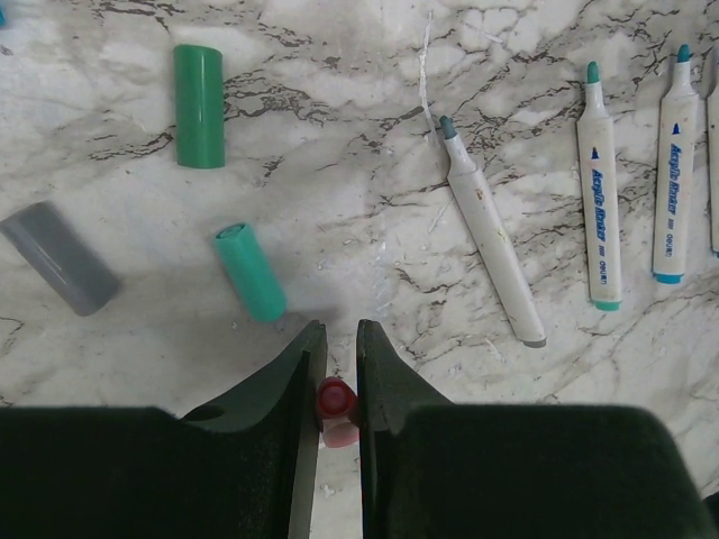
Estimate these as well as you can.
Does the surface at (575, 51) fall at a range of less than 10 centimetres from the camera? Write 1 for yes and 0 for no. 0
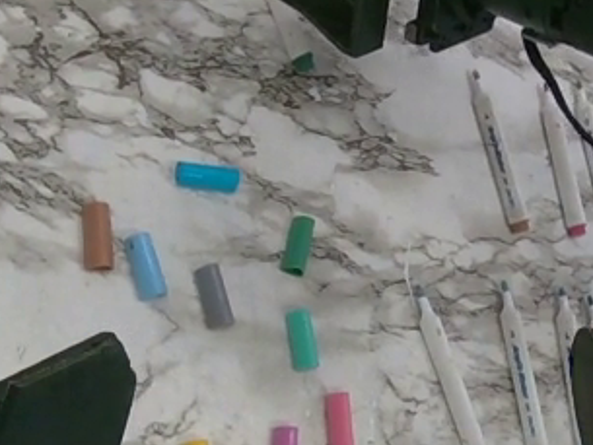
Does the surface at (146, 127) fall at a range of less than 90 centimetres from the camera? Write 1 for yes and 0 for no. 1
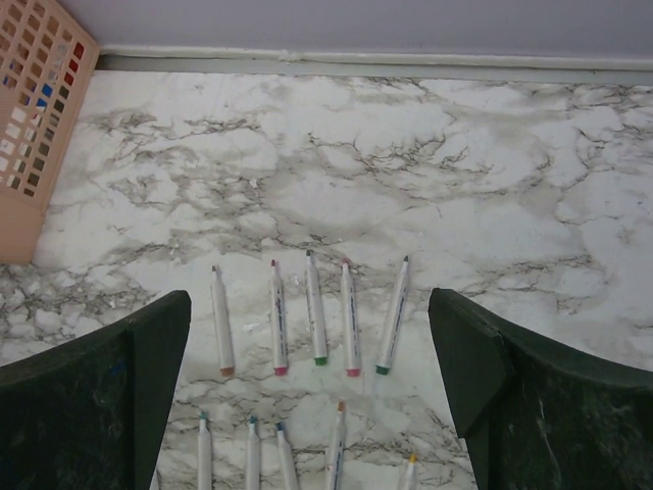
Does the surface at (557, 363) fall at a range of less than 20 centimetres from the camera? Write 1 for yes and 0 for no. 1
